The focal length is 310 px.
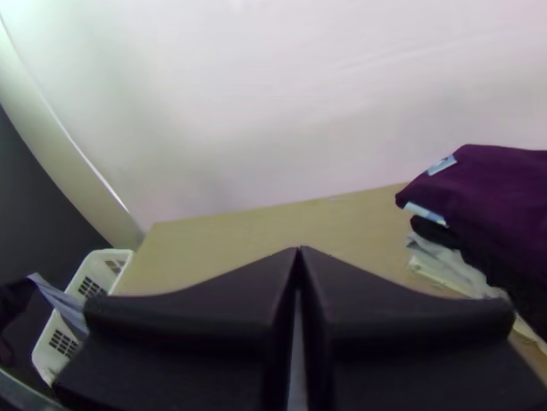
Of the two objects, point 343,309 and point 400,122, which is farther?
point 400,122

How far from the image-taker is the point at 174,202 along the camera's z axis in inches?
44.21

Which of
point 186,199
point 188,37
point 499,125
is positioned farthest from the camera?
point 186,199

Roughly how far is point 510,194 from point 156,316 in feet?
1.225

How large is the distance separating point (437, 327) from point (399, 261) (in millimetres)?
478

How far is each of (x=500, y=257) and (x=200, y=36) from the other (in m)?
0.708

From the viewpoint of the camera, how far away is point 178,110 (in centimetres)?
79.1

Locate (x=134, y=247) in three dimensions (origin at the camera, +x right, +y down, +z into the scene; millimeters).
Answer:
(-796, 250, 1619)

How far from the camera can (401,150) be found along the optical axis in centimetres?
67.5

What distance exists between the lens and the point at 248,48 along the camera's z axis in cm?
60.6

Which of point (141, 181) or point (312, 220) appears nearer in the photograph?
point (312, 220)

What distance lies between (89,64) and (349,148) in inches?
32.55

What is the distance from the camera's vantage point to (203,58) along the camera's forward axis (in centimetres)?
65.3

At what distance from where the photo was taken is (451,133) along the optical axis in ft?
1.958

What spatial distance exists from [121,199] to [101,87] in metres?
0.589

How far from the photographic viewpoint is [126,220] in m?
1.411

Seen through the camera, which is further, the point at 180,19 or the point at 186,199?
the point at 186,199

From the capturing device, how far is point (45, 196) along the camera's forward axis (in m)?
1.402

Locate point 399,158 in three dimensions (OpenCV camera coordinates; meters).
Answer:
(0.303, -0.110, 0.692)

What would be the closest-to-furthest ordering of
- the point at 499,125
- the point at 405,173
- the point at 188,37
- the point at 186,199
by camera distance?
the point at 499,125, the point at 188,37, the point at 405,173, the point at 186,199

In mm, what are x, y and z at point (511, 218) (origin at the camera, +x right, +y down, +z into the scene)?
(251, 21, 254)

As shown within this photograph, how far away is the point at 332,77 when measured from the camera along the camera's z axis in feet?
1.969

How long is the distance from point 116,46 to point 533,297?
1.014m
